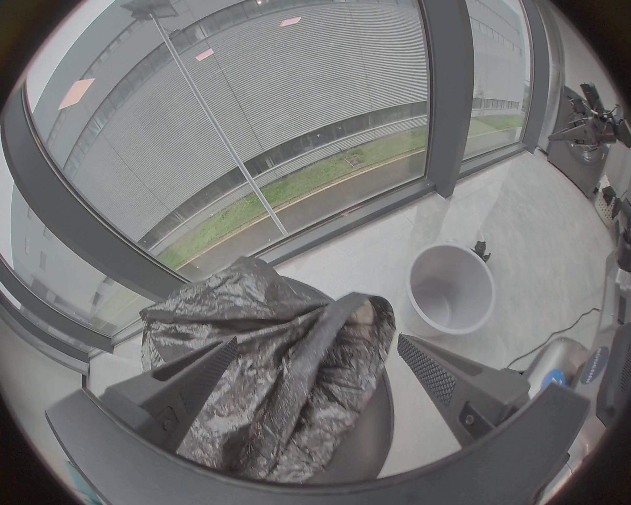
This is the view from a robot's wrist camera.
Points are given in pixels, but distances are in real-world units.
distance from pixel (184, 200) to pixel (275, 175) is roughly 0.312m
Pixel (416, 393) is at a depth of 0.382m.
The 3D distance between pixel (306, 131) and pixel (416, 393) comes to 0.885m.
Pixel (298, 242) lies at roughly 0.769m from the camera.
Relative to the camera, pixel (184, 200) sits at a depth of 0.447m.
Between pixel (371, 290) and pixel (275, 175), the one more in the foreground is pixel (275, 175).
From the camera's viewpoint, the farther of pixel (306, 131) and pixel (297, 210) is pixel (297, 210).
